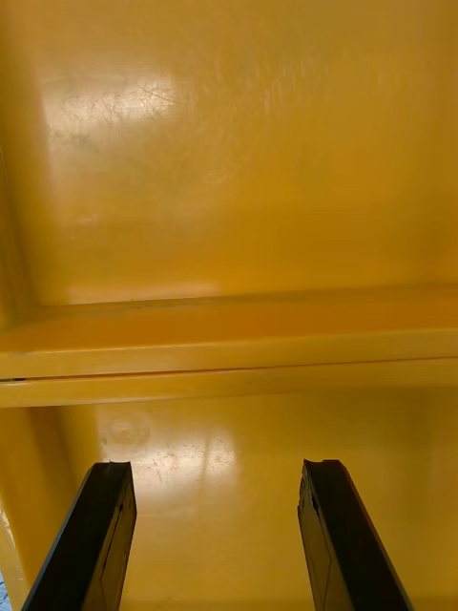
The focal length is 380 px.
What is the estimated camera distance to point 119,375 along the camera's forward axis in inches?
7.52

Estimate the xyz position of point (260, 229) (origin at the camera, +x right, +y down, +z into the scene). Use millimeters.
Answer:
(25, -41, 231)

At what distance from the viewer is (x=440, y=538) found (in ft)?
0.943

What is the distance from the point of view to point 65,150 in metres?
0.223

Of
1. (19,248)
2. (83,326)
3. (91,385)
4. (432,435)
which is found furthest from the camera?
(432,435)

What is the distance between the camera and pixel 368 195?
223 mm

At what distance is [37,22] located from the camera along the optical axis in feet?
0.676

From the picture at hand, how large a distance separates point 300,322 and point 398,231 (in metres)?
0.090

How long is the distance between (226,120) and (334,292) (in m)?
0.122

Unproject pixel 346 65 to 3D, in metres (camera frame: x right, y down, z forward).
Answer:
(0.070, -0.128, 0.205)

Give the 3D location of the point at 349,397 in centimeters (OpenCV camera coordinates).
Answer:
(9.0, 7.0, 25.9)

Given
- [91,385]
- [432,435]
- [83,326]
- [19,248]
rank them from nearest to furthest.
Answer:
[91,385]
[83,326]
[19,248]
[432,435]

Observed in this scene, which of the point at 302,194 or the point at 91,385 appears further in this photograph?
the point at 302,194

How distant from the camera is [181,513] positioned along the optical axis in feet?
0.953

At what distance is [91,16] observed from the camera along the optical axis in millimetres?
204

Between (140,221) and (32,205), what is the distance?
0.069 metres

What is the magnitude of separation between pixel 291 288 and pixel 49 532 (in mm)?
244

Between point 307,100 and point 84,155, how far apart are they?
134 millimetres

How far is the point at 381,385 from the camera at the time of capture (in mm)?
186

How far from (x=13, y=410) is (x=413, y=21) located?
0.320m

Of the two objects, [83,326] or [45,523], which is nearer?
[83,326]

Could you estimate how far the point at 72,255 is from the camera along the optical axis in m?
0.240

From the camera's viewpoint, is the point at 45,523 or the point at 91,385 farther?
the point at 45,523
